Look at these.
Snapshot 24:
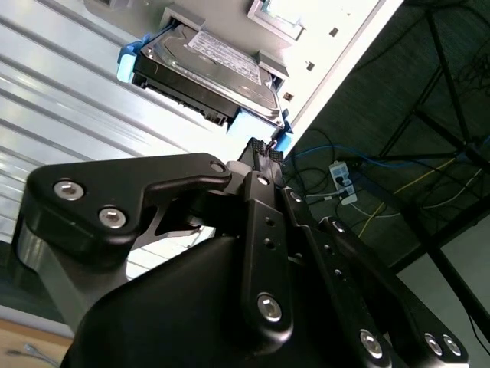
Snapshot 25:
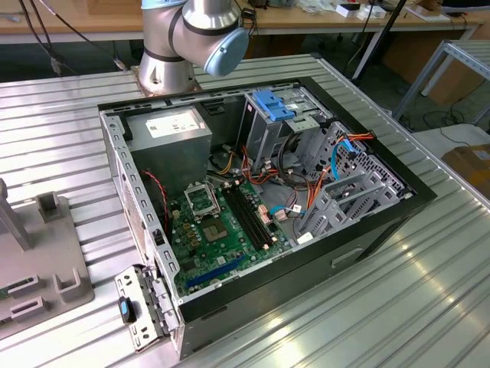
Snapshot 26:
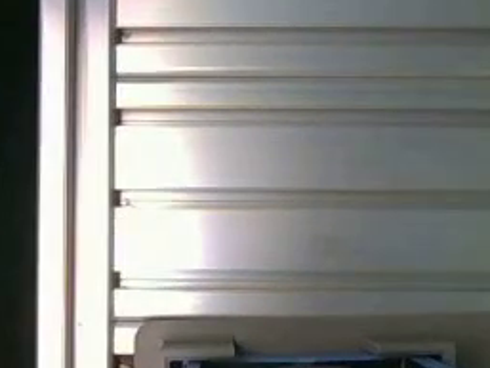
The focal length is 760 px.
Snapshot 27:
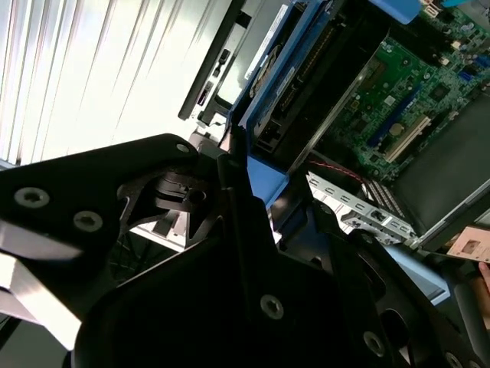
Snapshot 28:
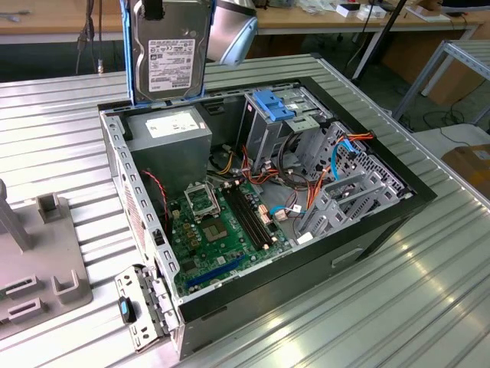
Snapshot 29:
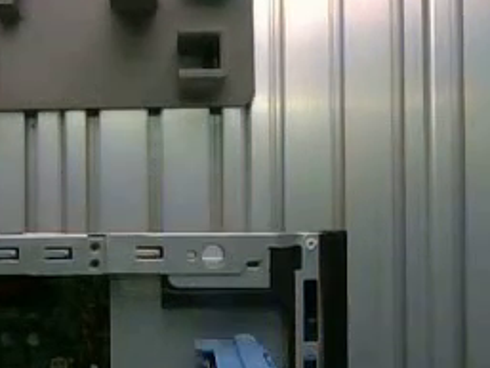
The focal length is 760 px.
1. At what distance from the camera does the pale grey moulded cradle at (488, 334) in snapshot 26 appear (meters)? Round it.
Roughly 0.36 m.
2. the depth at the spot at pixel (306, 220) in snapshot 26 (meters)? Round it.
About 0.37 m.
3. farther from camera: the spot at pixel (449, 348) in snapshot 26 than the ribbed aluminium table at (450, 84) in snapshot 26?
nope
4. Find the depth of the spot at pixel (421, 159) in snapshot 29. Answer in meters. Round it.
Roughly 0.50 m.
